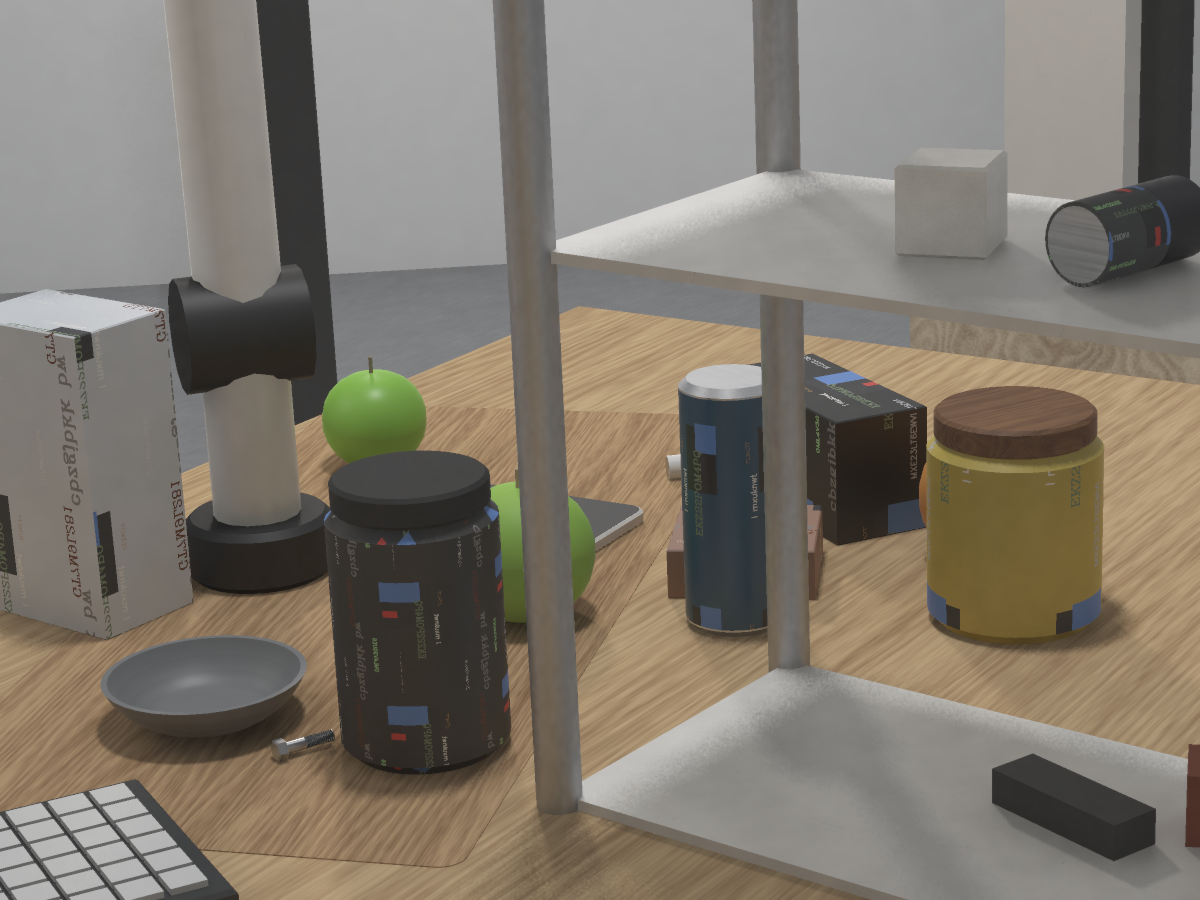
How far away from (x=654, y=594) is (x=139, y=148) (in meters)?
3.561

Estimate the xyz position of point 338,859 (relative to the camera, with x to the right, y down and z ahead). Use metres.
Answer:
(-0.113, 0.177, 1.128)

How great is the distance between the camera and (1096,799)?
1.105 meters

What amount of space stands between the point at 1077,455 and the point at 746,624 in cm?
19.0

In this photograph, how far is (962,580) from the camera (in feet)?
4.345

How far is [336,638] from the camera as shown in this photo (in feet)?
3.959

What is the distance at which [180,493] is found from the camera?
1.411m

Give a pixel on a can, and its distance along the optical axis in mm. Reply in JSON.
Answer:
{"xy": [723, 499], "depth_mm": 1327}

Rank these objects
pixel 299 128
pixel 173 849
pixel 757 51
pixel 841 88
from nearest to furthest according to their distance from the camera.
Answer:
1. pixel 173 849
2. pixel 757 51
3. pixel 299 128
4. pixel 841 88

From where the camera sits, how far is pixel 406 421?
162.0 centimetres

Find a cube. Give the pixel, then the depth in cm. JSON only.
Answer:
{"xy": [951, 203], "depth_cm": 103.8}

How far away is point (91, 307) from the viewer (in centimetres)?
139.1

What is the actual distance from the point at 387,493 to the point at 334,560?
43mm

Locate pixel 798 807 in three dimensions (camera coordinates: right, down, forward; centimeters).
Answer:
(8.7, 15.7, 114.7)

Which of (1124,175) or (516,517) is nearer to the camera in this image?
(516,517)

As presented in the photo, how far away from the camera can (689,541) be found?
1.349m

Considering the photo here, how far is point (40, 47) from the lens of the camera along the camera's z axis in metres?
4.741

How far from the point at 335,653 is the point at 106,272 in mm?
3772

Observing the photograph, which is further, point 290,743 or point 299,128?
point 299,128
